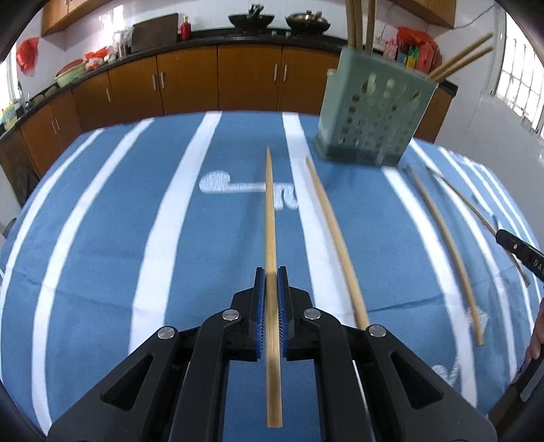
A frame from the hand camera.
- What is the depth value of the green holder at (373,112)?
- 199 mm.
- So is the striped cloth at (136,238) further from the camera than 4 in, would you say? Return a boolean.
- True
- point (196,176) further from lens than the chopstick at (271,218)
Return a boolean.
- True
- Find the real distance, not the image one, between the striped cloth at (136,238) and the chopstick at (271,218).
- 121 mm.
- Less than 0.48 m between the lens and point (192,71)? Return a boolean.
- False
